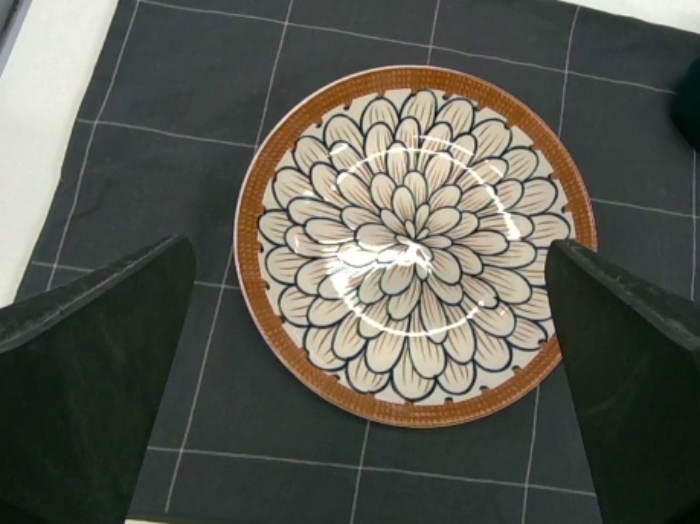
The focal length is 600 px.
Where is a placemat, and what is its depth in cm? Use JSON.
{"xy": [234, 23], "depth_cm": 39.1}
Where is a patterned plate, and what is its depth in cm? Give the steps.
Location: (406, 201)
Endpoints: (356, 414), (464, 74)
Size in pixels = sqrt((464 - 356)^2 + (414 - 74)^2) = 357 px
Physical size: about 20.4 cm
Distance = focal length * physical size / size in pixels = 600 * 20.4 / 357 = 34.3 cm
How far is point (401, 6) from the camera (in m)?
0.407
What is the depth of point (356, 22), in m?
0.401
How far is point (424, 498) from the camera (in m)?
0.323
